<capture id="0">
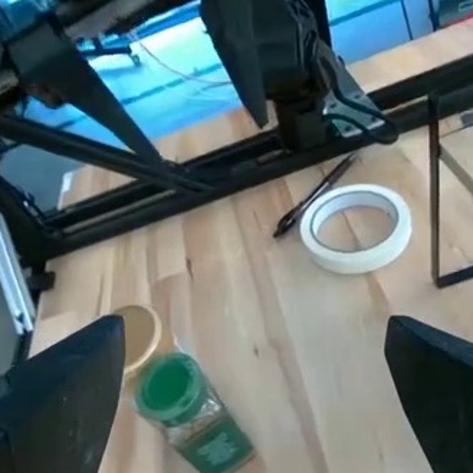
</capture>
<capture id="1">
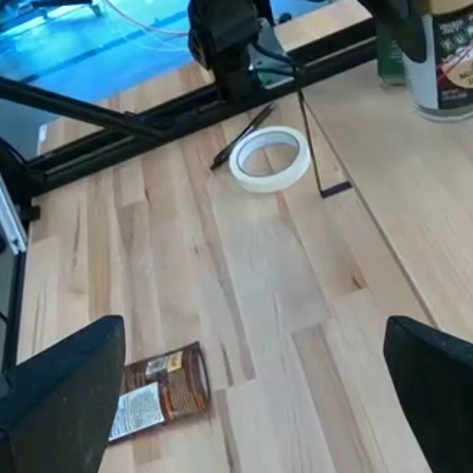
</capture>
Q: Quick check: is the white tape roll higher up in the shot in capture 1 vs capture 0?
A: yes
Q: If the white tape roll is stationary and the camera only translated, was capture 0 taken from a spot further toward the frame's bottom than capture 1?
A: no
